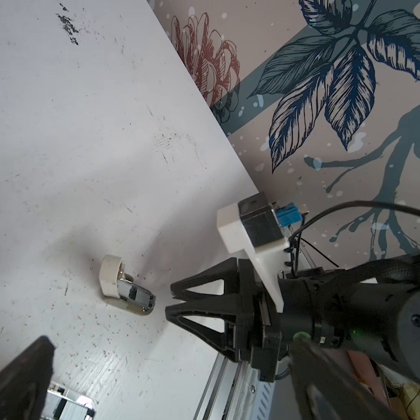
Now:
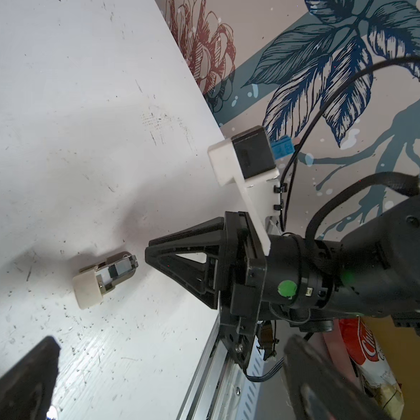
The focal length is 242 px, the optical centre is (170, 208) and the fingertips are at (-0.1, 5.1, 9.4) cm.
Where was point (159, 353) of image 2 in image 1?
[177, 354]
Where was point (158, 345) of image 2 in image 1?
[177, 348]
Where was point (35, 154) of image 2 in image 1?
[65, 187]
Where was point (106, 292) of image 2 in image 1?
[129, 304]
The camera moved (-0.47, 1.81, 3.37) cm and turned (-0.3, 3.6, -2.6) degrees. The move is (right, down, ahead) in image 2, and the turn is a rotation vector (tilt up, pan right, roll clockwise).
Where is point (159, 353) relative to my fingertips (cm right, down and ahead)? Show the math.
In image 1: (177, 354)
Lens distortion: small
Without the rotation = (177, 354) rotated by (0.3, -3.6, 2.6) degrees = (155, 352)
Parallax in x = 155 − 159 = -4 px, too small to triangulate
Depth by eye ≈ 26.5 cm
Right of the camera ≈ -1.3 cm
Down from the camera ≈ 14.8 cm
From the fingertips = (right, down, depth) − fingertips = (-1.3, 14.8, 26.5) − (-0.1, 5.1, 9.4) = (-1.2, 9.7, 17.1) cm
Would closing now pinch that exact spot? no
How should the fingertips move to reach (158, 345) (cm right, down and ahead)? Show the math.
In image 1: (177, 348)
Lens distortion: small
Without the rotation = (177, 348) rotated by (0.3, -3.6, 2.6) degrees = (155, 346)
Parallax in x = 155 − 158 = -3 px, too small to triangulate
Depth by eye ≈ 26.8 cm
Right of the camera ≈ -1.3 cm
Down from the camera ≈ 14.2 cm
From the fingertips = (right, down, depth) − fingertips = (-1.3, 14.2, 26.8) − (-0.1, 5.1, 9.4) = (-1.2, 9.1, 17.4) cm
Would closing now pinch that exact spot? no
